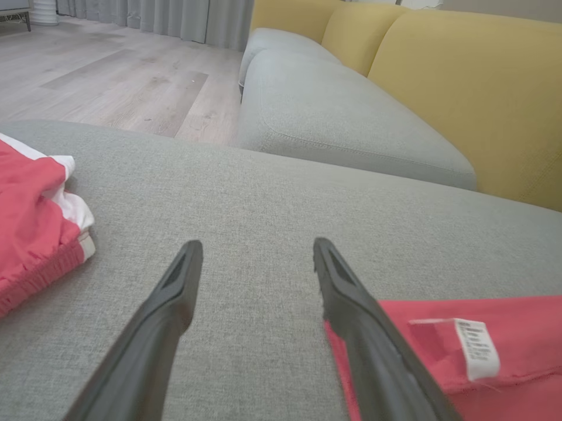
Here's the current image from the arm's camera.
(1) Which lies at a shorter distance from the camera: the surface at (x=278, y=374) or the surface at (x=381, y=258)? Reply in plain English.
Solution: Of the surface at (x=278, y=374) and the surface at (x=381, y=258), the lower depth value goes to the surface at (x=278, y=374).
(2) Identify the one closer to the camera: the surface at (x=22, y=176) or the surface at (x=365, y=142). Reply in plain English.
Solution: Comparing the surface at (x=22, y=176) with the surface at (x=365, y=142), the nearer to the camera is the surface at (x=22, y=176).
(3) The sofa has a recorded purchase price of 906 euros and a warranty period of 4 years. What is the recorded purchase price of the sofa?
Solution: The recorded purchase price of the sofa is 906 euros.
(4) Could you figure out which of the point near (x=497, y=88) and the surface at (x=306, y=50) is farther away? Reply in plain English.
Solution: Seen from the camera, of the point near (x=497, y=88) and the surface at (x=306, y=50) the further one is the surface at (x=306, y=50).
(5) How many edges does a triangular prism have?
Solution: Nine edges
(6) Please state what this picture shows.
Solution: The picture shows two dark gripper fingers above a grey upholstered surface on which red fabric items lie, with yellow cushions behind.
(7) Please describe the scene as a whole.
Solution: A grey upholstered surface fills much of the view, with a red and white fabric item at the left and a red fabric item bearing a white label at the lower right. Two dark gripper fingers extend up from the bottom edge. Behind them are a grey seat section with yellow cushions, a pale wood-look floor and a grey curtain.
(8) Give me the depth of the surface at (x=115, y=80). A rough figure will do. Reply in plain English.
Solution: The camera is separated from the surface at (x=115, y=80) by 1624 mm.
